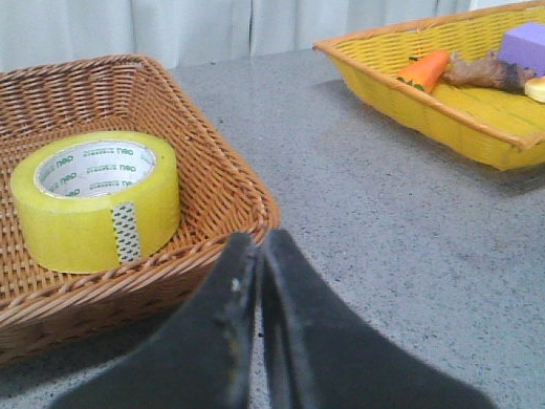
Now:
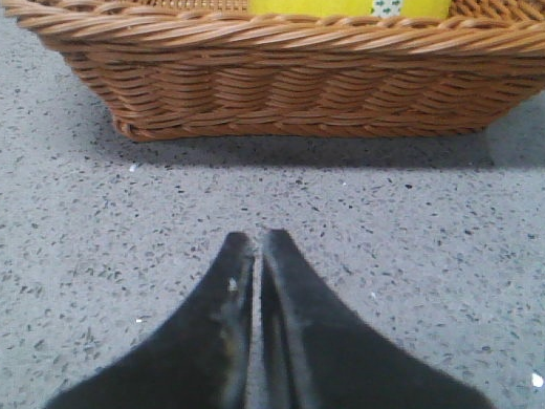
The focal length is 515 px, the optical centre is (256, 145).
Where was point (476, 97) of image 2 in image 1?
[194, 282]
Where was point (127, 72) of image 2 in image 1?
out of view
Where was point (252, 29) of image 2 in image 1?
[10, 316]
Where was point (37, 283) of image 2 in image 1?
out of view
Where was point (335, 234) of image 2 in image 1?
out of view
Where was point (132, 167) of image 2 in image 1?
out of view
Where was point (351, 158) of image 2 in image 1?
[122, 347]
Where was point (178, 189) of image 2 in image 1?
out of view
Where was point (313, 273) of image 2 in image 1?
on the gripper
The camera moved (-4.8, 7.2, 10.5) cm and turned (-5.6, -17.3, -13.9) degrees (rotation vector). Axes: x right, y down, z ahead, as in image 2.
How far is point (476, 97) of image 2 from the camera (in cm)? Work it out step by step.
Match in image 1: (194, 282)
Lens distortion: small
Corrected for the turn = (194, 282) rotated by (5.6, 17.3, 13.9) degrees = (324, 230)
Parallax in x = 324 - 476 = -152 px
Pixels from centre = 324 - 256 = 68 px
Depth = (focal length × move right - pixels from centre × move ahead) / parallax = (515 × (-4.8) - 68 × 10.5) / (-152) = (-2472 - 714) / (-152) = -3186 / (-152) = 21.0 cm
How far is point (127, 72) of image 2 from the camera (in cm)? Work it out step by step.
Match in image 1: out of view, so can't triangulate
Depth ≈ 19.0 cm
